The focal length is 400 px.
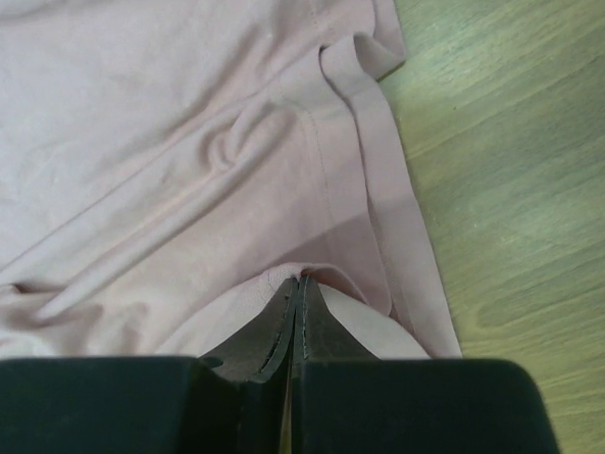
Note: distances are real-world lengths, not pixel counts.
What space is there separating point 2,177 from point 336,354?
257mm

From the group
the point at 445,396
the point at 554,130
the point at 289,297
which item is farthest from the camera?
the point at 554,130

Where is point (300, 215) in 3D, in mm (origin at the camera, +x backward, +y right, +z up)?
(-207, -1, 6)

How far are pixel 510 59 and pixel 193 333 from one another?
0.695 ft

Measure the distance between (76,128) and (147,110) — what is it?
0.152 ft

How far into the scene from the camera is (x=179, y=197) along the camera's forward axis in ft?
0.726

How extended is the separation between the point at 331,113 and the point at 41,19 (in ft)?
0.525

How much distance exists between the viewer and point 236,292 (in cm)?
22.2

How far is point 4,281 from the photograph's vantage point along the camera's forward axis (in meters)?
0.265

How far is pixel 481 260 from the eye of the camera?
191 mm

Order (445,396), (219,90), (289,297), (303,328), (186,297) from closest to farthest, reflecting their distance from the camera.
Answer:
(445,396)
(303,328)
(289,297)
(219,90)
(186,297)

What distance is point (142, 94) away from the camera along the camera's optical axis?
0.211 metres

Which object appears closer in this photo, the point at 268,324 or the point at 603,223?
the point at 268,324

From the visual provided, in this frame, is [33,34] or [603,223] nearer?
[603,223]

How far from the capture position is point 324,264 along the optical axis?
20.0 centimetres

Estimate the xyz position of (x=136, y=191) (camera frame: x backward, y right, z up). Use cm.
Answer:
(-22.6, -9.2, 2.0)

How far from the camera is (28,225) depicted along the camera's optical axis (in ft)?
0.823

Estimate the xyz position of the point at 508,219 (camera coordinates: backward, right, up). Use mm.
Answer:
(-183, 95, 3)

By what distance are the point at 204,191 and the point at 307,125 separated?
0.214 ft

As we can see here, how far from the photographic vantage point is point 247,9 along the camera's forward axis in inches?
7.39

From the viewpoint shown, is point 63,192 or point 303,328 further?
point 63,192

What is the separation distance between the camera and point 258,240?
0.710ft

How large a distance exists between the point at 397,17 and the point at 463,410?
18.0 centimetres
